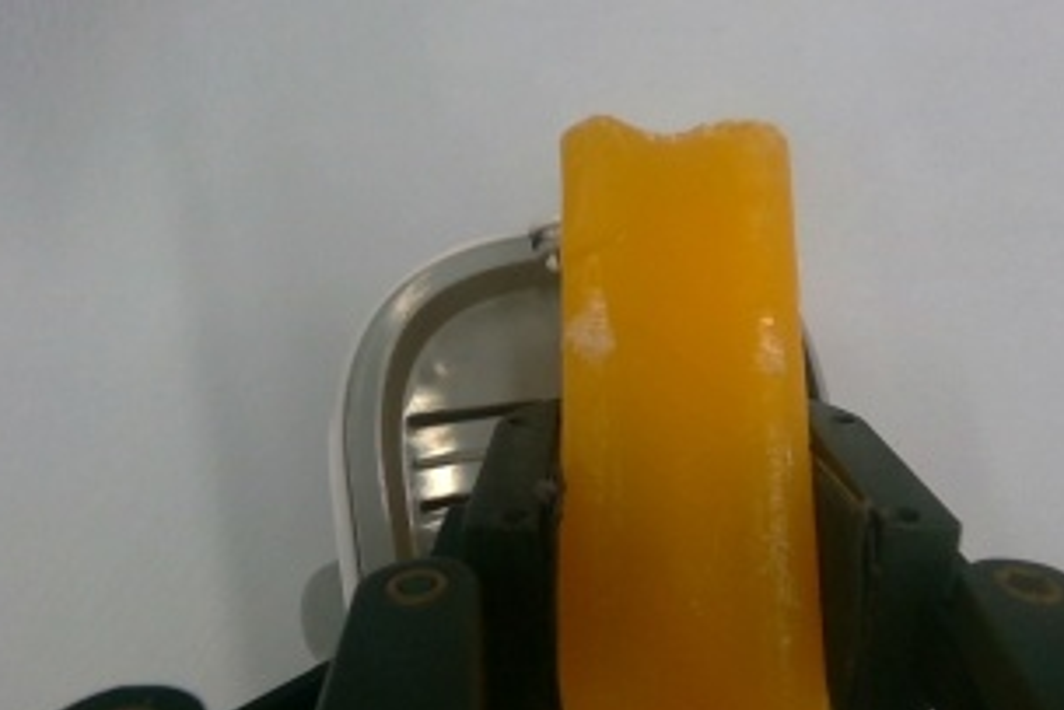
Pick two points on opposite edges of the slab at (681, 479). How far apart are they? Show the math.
True size ≈ 2.6 cm
Endpoints: (566, 483), (811, 475)
Size in pixels = √((811 − 566)² + (483 − 475)²) = 245 px
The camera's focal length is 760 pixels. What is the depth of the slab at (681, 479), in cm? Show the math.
Depth = focal length × true size ÷ size in pixels = 760 × 2.6 ÷ 245 = 8.1 cm
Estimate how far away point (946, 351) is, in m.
0.188
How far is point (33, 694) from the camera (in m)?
0.169
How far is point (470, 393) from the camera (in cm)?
13.0
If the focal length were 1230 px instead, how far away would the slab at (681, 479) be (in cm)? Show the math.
Depth = focal length × true size ÷ size in pixels = 1230 × 2.6 ÷ 245 = 13.1 cm
